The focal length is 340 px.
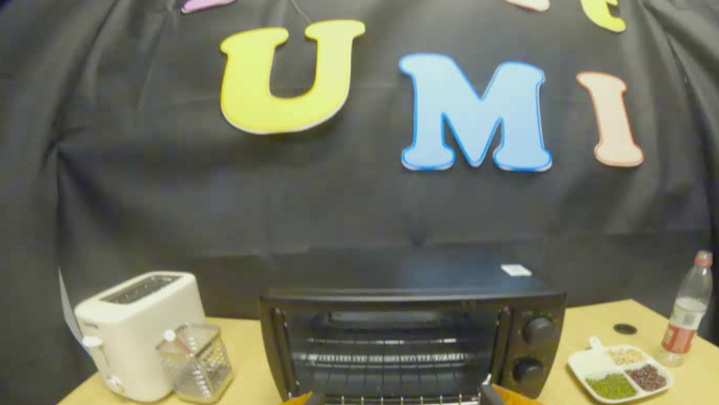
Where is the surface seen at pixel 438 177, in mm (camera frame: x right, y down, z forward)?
(169, -64, 703)

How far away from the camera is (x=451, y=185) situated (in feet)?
2.305

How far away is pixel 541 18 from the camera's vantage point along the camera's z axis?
0.718 m

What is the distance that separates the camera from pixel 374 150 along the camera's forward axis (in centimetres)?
70.6

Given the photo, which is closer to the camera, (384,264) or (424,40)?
(384,264)

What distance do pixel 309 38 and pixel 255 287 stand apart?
67.1cm

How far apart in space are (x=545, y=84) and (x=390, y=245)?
61.3 cm

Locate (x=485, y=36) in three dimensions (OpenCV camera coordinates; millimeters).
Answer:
(304, -499, 719)

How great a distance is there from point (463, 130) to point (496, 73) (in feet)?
0.682

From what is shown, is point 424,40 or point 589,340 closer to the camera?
point 589,340

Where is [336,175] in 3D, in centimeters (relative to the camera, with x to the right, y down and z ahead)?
(-4.9, -6.6, 70.4)

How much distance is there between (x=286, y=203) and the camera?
2.300ft

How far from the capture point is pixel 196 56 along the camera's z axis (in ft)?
2.311

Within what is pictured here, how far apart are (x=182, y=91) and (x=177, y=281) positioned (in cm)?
51.8

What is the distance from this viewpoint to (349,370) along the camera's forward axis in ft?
1.408

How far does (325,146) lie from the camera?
2.313 ft

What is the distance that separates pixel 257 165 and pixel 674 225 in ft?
3.794

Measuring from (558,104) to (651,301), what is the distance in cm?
70.0

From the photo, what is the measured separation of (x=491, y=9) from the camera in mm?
717

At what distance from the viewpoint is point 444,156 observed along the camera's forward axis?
0.706 meters
